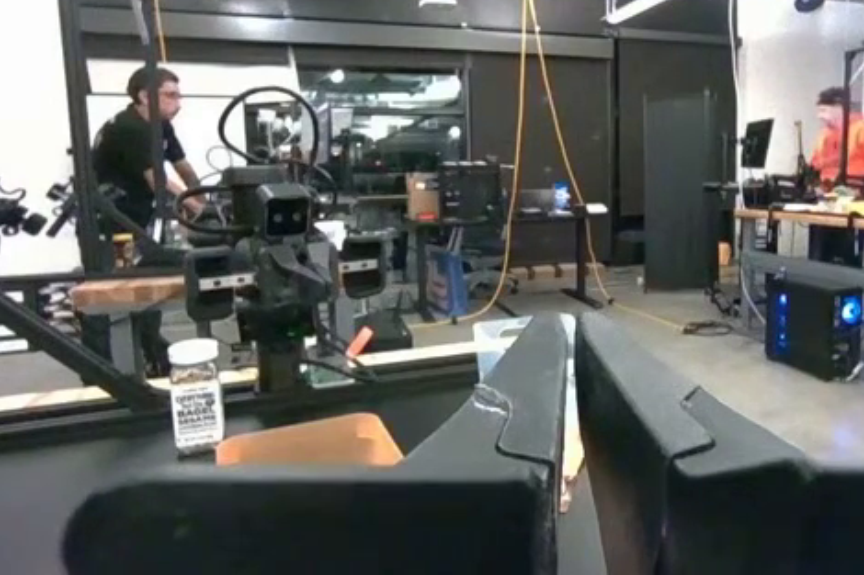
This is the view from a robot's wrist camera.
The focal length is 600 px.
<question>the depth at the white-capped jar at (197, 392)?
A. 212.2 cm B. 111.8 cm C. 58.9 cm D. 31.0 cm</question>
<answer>C</answer>
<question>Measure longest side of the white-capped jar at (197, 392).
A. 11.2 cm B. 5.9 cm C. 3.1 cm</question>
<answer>A</answer>
